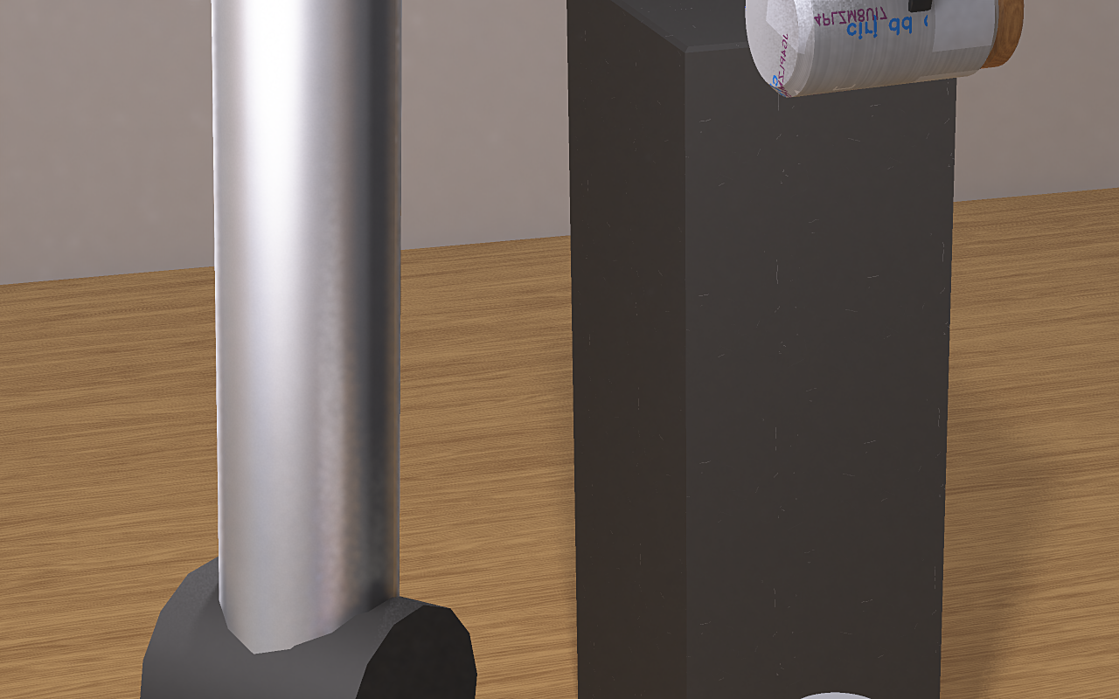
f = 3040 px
* **depth at pixel (118, 518):** 3.56 metres
* **pixel (0, 242) z-depth:** 4.38 metres
* **distance from camera to pixel (153, 687):** 1.22 metres
* **line length pixel (0, 242) to pixel (677, 12):** 2.02 metres
* **pixel (201, 17) to pixel (153, 687) straight line:** 3.21 metres
* **farther from lens, pixel (227, 414) or pixel (200, 35):** pixel (200, 35)
* **camera-to-pixel (201, 17) distance:** 4.34 metres
